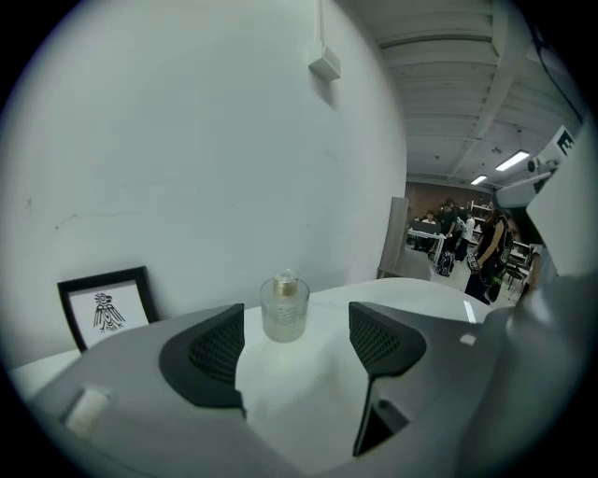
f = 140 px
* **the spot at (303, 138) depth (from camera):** 27.5 cm.
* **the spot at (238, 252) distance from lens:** 23.6 cm.
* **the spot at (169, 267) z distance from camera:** 16.0 cm.
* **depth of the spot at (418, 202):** 526.9 cm.
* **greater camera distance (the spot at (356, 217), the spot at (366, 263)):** The spot at (366, 263).
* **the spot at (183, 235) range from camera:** 16.8 cm.
